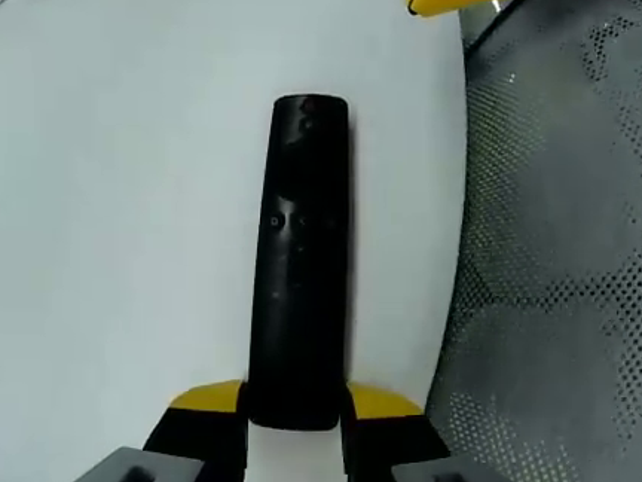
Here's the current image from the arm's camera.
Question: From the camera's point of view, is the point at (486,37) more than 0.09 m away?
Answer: yes

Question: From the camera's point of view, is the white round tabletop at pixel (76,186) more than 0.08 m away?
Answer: yes

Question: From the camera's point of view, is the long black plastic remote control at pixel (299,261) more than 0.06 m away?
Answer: yes

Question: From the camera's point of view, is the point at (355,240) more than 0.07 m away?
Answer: yes

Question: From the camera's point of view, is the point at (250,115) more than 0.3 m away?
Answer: no

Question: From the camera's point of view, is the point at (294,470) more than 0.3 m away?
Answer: no

